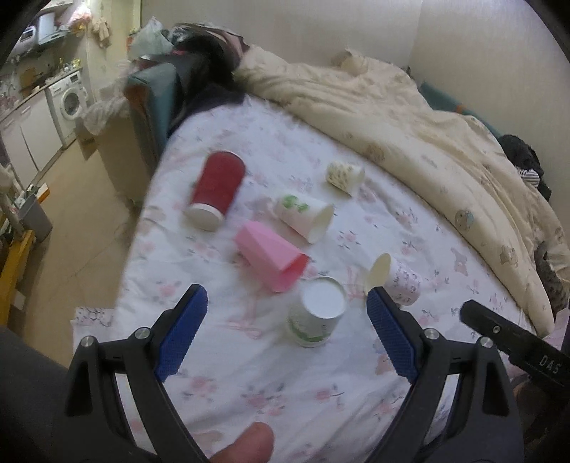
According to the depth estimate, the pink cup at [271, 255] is 11 inches from the camera.
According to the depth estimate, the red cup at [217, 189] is 13 inches from the camera.
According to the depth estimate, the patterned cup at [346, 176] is 17 inches from the camera.
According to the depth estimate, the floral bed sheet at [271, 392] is 8 inches from the camera.
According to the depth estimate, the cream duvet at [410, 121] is 27 inches from the camera.
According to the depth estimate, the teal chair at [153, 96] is 14 inches from the camera.
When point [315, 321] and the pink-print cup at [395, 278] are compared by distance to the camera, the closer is point [315, 321].
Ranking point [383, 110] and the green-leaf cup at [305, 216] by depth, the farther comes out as point [383, 110].
